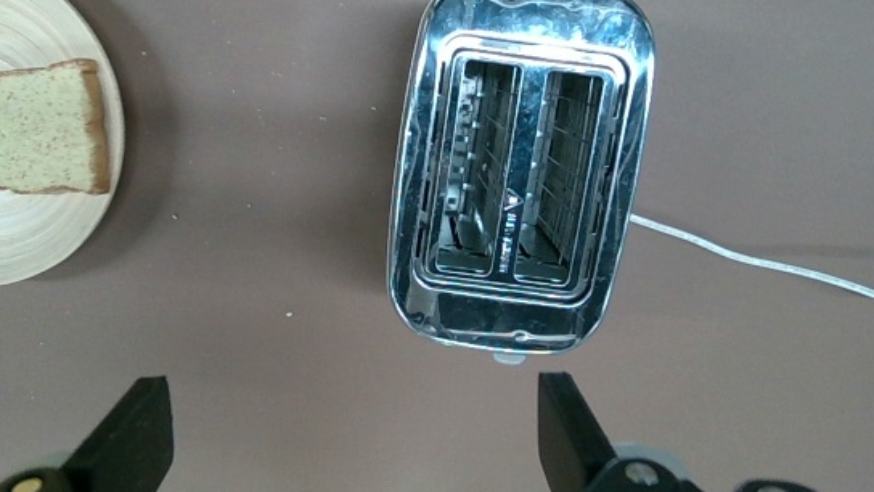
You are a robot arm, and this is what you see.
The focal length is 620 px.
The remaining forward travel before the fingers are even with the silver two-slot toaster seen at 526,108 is 235 millimetres.
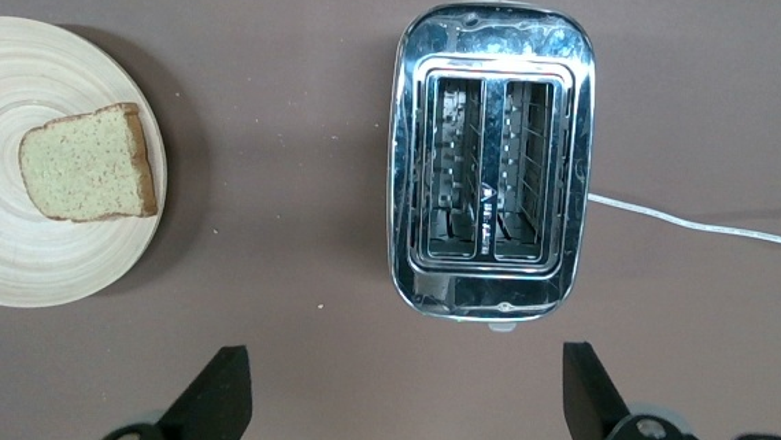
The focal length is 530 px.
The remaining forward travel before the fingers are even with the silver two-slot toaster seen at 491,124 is 246 millimetres.
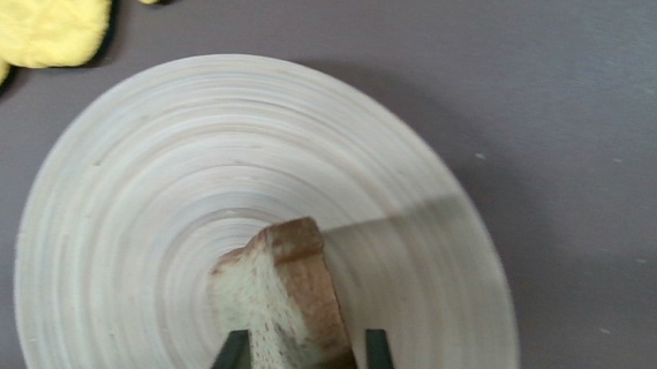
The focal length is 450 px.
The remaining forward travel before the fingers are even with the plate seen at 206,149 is 101 millimetres.
